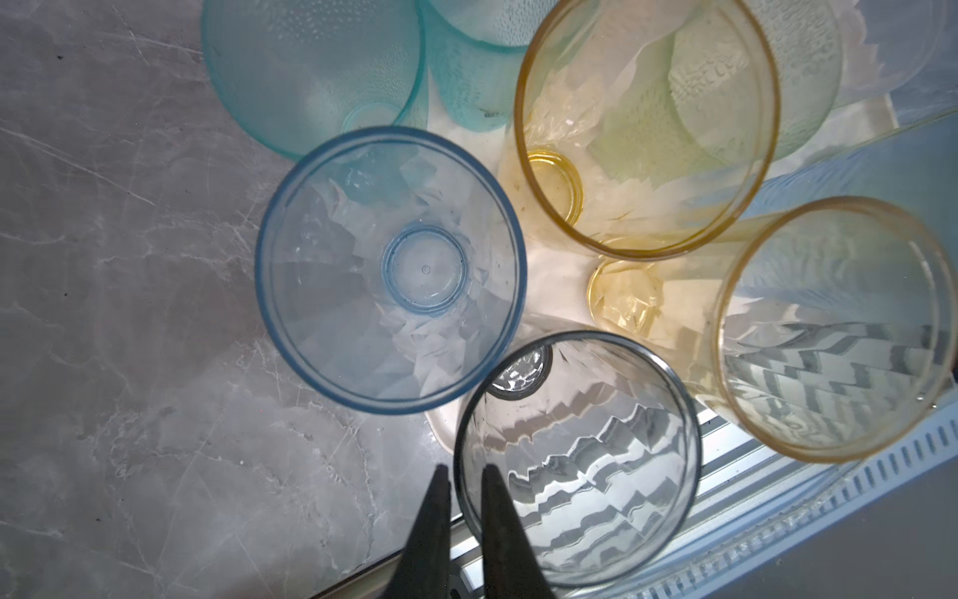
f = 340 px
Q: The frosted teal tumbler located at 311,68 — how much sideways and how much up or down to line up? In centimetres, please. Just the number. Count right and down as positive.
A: (-5.5, -10.1)
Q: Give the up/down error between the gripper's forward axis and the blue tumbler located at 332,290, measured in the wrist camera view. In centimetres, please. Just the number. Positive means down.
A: -4.1
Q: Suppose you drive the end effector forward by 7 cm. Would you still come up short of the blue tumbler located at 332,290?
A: No
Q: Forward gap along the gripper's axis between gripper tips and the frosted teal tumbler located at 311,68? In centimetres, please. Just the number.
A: 8.3
